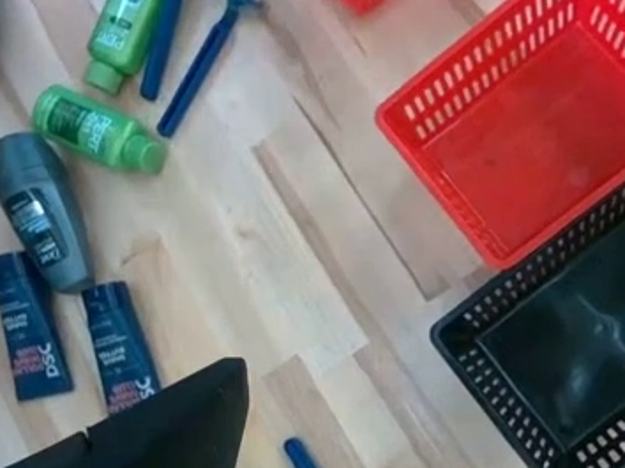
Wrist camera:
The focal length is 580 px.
[request] Give me a length estimate for the green bottle seen at [76, 122]. Use cm.
[reply] 10.1
[request] How wide is the green bottle seen at [76, 122], for grasping purposes (cm)?
[reply] 3.5
[request] At what distance from the camera does the green bottle seen at [76, 122] appear (cm)?
[reply] 39.0
